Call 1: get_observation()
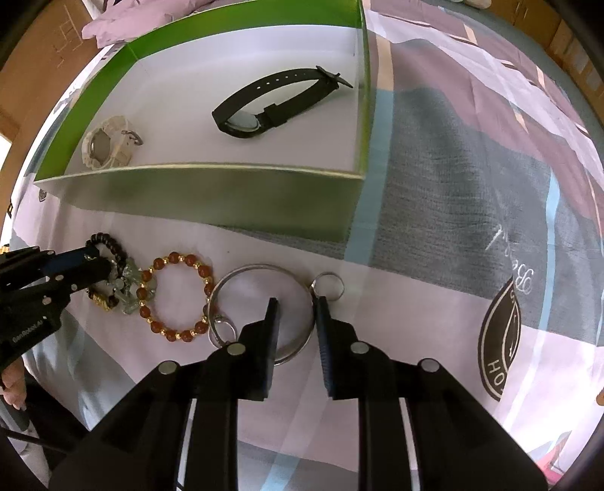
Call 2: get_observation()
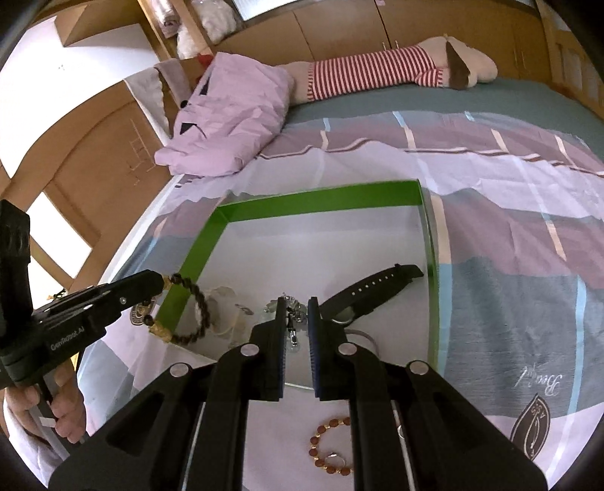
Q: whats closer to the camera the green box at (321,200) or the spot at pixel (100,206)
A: Pretty sure it's the green box at (321,200).
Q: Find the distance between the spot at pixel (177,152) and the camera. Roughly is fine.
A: It's roughly 0.54 m from the lens.
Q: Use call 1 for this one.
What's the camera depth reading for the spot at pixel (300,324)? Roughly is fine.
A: Close to 0.12 m.
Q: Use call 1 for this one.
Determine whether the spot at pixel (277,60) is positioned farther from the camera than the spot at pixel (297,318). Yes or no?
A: Yes.
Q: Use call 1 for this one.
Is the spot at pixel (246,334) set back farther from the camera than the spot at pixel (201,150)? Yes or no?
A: No.
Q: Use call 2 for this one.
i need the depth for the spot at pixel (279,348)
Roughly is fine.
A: It's roughly 0.08 m from the lens.
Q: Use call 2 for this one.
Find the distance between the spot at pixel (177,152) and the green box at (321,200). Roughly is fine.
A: I get 0.50 m.
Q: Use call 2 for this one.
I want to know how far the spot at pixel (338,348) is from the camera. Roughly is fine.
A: It's about 0.08 m away.
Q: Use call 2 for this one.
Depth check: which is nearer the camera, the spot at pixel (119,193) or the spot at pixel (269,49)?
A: The spot at pixel (119,193).
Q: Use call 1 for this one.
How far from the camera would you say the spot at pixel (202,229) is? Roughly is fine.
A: Estimated at 0.14 m.
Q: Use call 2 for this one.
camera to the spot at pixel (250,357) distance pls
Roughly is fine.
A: Around 0.07 m.
